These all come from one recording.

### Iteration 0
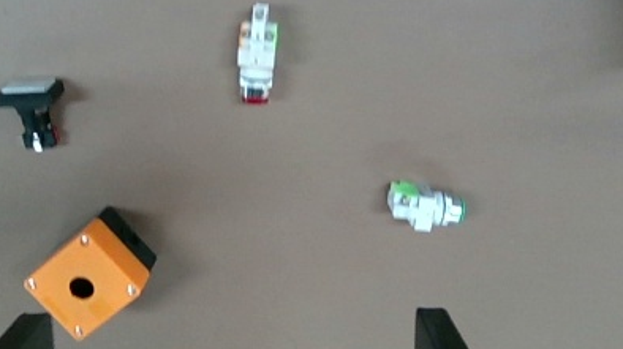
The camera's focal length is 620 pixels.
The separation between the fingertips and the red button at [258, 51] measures 35 centimeters.

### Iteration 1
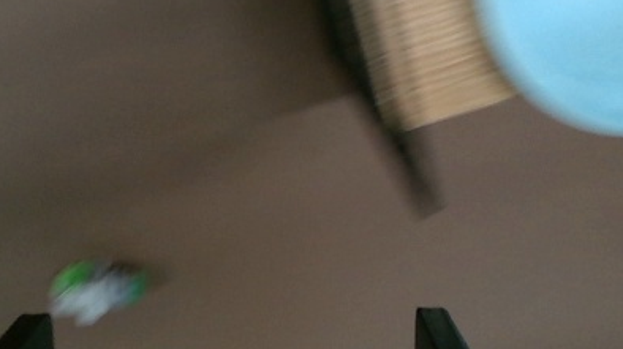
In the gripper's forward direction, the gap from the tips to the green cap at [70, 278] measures 32 centimeters.
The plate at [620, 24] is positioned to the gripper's right.

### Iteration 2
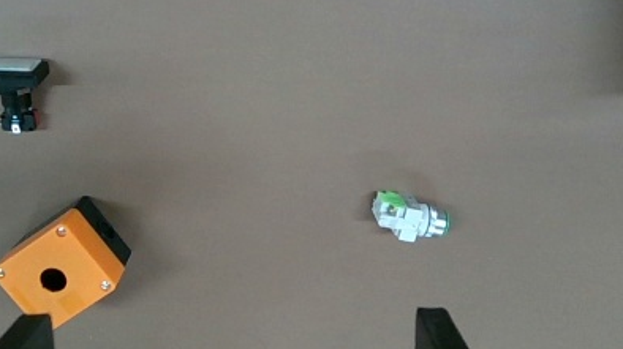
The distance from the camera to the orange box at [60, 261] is 50 centimeters.
